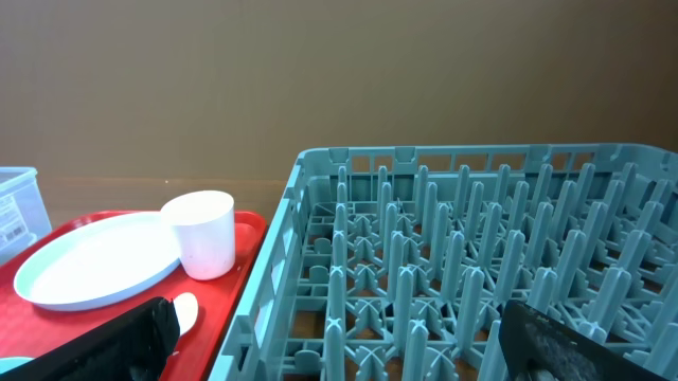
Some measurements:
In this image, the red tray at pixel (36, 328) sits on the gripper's left.
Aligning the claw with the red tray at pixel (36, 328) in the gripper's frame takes 290 mm left and 187 mm down.
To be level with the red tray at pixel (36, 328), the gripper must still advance 169 mm.
